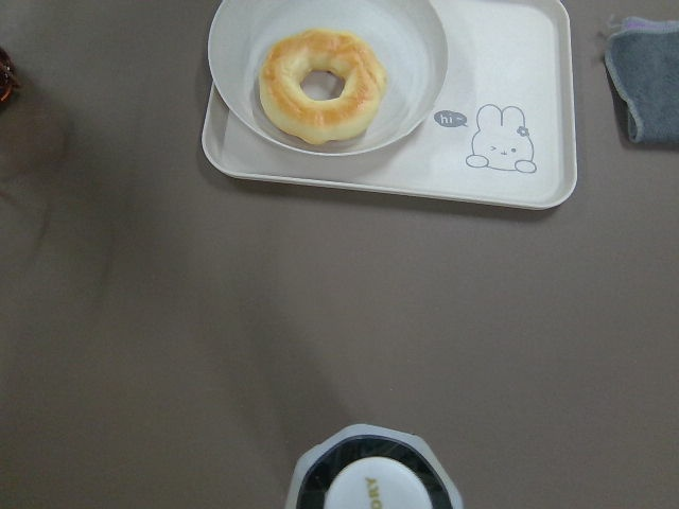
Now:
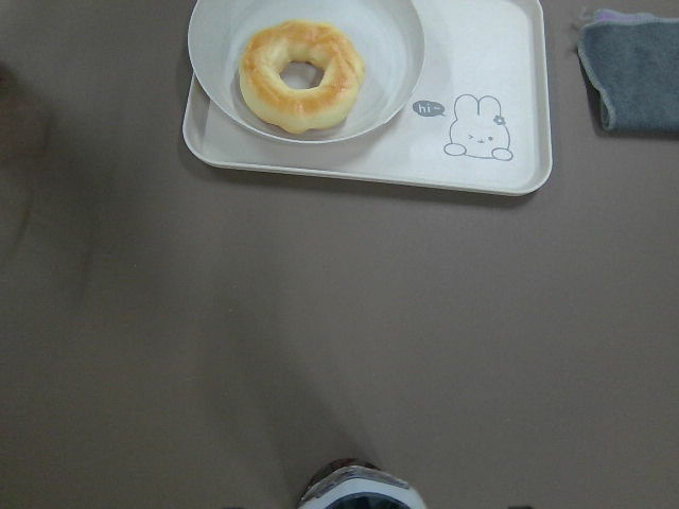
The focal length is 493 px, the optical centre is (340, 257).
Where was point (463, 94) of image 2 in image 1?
[486, 105]
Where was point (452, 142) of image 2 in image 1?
[474, 154]
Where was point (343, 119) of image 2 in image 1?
[363, 130]
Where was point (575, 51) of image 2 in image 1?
[602, 60]
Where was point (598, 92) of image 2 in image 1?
[626, 103]
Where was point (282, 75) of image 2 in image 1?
[302, 85]
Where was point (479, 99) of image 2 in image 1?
[502, 109]
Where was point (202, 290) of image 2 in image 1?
[219, 303]
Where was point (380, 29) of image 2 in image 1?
[402, 37]
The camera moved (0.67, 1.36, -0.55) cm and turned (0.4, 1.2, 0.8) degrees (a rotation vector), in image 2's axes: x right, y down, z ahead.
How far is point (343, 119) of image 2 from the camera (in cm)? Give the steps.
Match in image 1: (363, 130)
Lens distortion: small
With the camera's turn undone = (363, 130) rotated by (-0.4, -1.2, -0.8) degrees = (351, 134)
Disparity in y = 134 − 119 = 15 px
Pixels from centre = 134 − 257 = -123 px
Depth = (focal length × move down − pixels from centre × move ahead) ÷ disparity = (493 × 1.36 − (-123) × (-0.55)) ÷ 15 = (670.48 − 67.65) ÷ 15 = 602.83 ÷ 15 = 40.2 cm
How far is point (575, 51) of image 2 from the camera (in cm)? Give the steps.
Match in image 1: (602, 60)
Lens distortion: small
With the camera's turn undone = (602, 60) rotated by (-0.4, -1.2, -0.8) degrees = (586, 63)
Disparity in y = 63 − 51 = 12 px
Pixels from centre = 63 − 257 = -194 px
Depth = (focal length × move down − pixels from centre × move ahead) ÷ disparity = (493 × 1.36 − (-194) × (-0.55)) ÷ 12 = (670.48 − 106.7) ÷ 12 = 563.78 ÷ 12 = 47.0 cm
